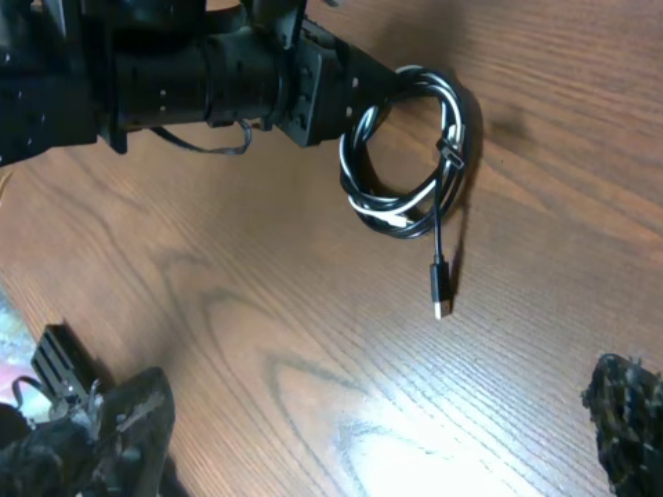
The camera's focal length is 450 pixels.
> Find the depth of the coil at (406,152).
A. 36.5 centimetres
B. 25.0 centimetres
A. 36.5 centimetres
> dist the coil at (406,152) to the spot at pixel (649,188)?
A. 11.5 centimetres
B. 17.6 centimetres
B. 17.6 centimetres
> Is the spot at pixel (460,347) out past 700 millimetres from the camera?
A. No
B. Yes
A. No
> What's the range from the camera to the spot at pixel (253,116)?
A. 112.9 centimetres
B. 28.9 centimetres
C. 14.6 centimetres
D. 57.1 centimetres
B. 28.9 centimetres
